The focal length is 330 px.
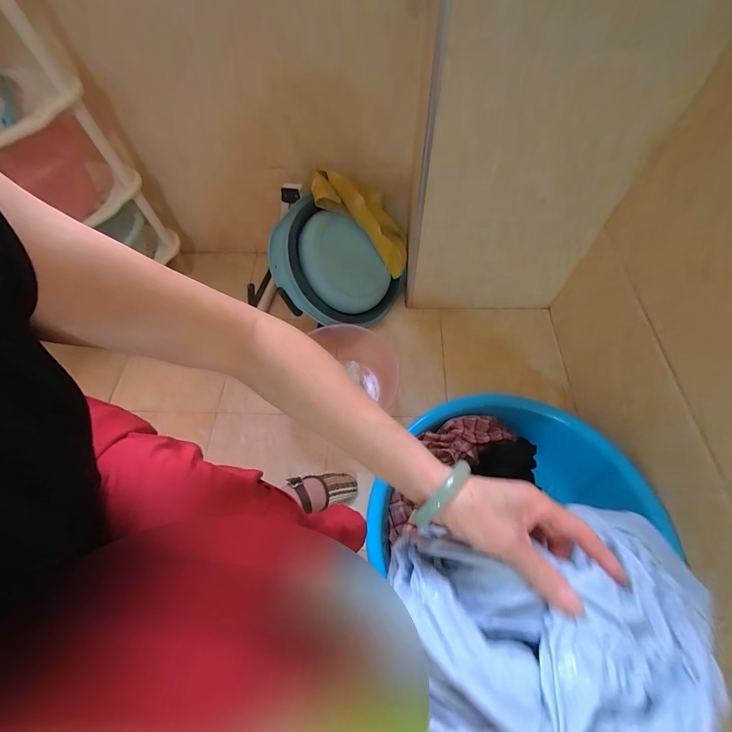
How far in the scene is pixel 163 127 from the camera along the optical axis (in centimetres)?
81.3

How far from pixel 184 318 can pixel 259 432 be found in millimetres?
645

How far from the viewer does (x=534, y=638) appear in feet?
0.790

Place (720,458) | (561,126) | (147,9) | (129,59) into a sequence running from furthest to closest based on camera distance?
(129,59) → (147,9) → (561,126) → (720,458)

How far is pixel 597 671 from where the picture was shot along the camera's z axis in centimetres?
20.7

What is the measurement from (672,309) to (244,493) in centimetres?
71.3

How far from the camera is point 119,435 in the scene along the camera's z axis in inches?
16.14

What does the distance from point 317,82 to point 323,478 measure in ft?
2.736

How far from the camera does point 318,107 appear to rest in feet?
2.504

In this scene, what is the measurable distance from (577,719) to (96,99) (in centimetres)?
119.6

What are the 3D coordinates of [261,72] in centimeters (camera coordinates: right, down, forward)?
(-21.1, -59.1, 67.2)

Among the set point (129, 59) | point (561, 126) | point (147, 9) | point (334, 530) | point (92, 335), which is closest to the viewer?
point (92, 335)

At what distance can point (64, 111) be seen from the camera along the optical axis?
672 millimetres

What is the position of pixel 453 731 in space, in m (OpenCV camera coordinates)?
(0.056, 0.233, 0.213)

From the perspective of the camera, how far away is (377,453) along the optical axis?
0.930ft

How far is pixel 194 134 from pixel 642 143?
96.1 cm

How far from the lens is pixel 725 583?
46.2 centimetres

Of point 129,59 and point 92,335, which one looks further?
point 129,59

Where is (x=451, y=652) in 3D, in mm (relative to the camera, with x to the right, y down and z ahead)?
(58, 194, 226)

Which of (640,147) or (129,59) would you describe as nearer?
(640,147)

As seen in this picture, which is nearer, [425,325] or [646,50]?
[646,50]

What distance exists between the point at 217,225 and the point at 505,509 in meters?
1.133

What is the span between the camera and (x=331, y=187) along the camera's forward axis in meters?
0.811
